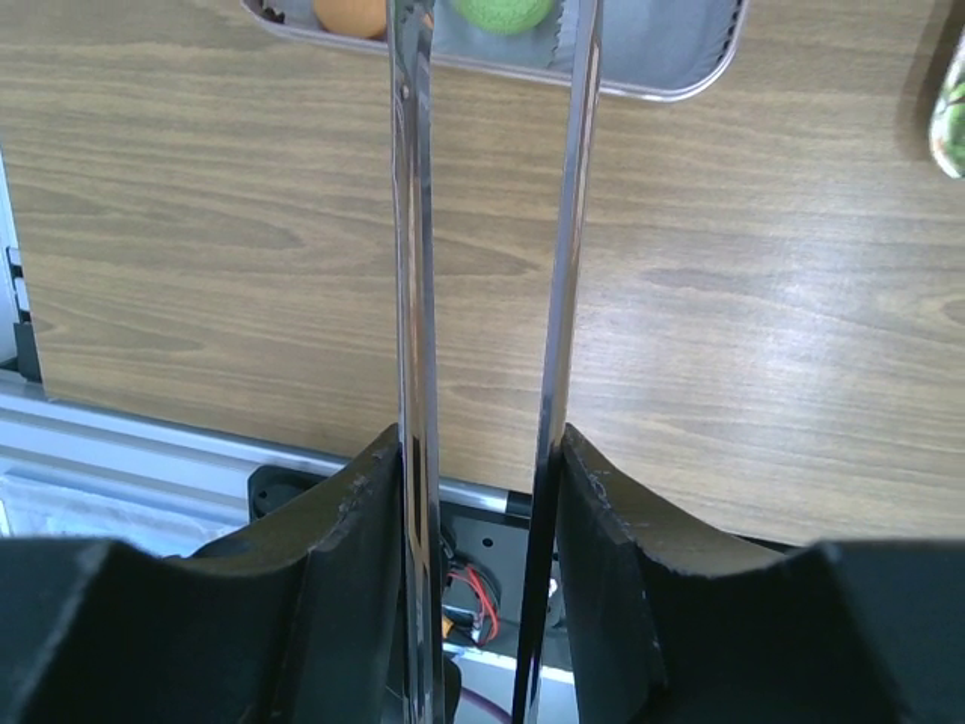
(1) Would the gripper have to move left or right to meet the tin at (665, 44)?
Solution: Pretty sure it's right.
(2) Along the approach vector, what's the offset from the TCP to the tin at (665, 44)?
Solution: 0.17 metres more.
